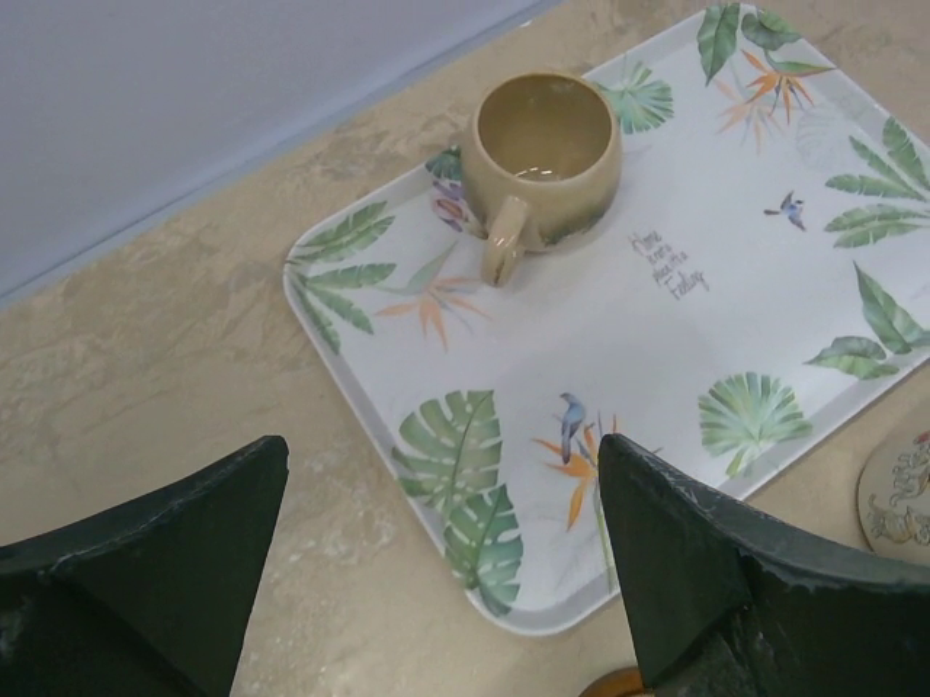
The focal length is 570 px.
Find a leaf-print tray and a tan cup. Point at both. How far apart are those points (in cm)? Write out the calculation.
Leaf-print tray: at (744, 301), depth: about 38.5 cm
Tan cup: at (541, 141), depth: about 37.6 cm
Offset in the image plane: about 17.6 cm
Depth offset = 38.5 - 37.6 = 0.9 cm
Straight-line distance = sqrt(offset in the image plane^2 + depth offset^2) = sqrt(17.6^2 + 0.9^2) = 17.6 cm
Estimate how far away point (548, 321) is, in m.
0.384
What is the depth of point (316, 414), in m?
0.374
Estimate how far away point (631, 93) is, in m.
0.446
